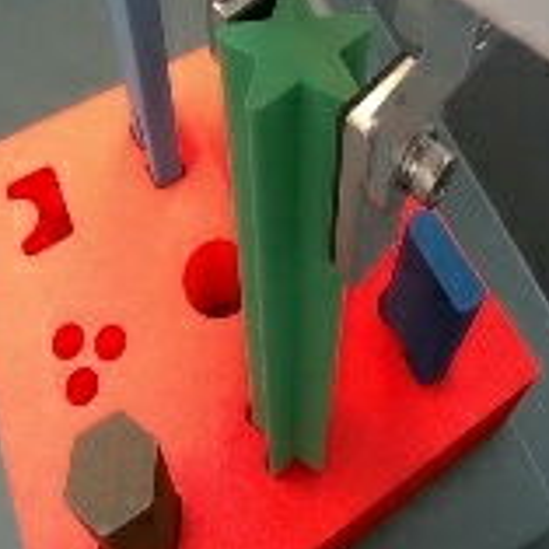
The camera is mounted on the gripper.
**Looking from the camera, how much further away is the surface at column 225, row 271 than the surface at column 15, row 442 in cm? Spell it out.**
six centimetres

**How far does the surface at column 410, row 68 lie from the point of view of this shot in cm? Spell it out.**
ten centimetres

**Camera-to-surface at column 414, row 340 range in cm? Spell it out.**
twenty-five centimetres

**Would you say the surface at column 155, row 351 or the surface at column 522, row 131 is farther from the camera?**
the surface at column 522, row 131

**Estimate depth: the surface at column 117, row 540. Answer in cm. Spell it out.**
eighteen centimetres

